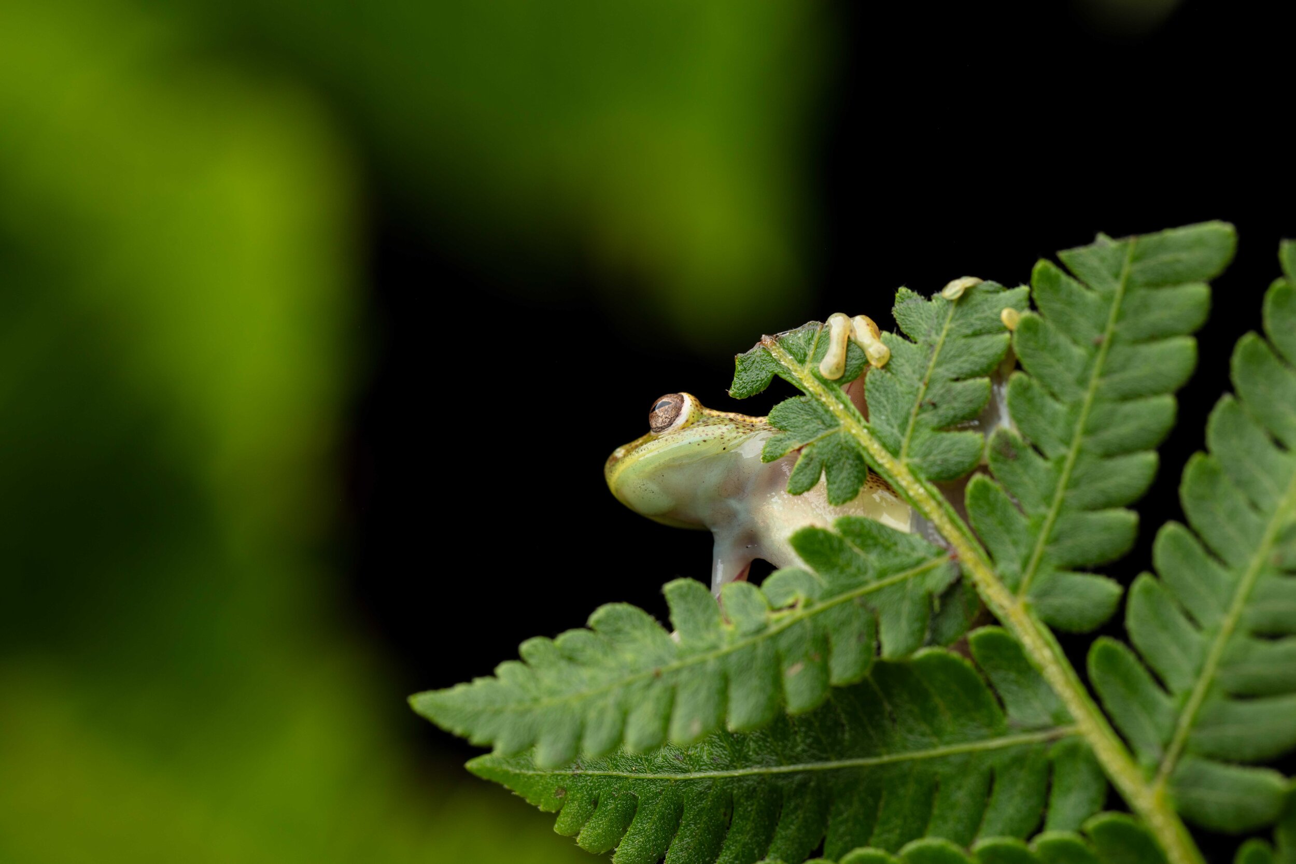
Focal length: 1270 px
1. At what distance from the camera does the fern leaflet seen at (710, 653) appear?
about 2.9 inches
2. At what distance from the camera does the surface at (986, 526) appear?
about 3.0 inches
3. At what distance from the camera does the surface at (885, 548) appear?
about 3.0 inches
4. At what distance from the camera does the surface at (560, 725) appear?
about 2.9 inches
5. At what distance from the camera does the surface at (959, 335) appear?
about 3.4 inches
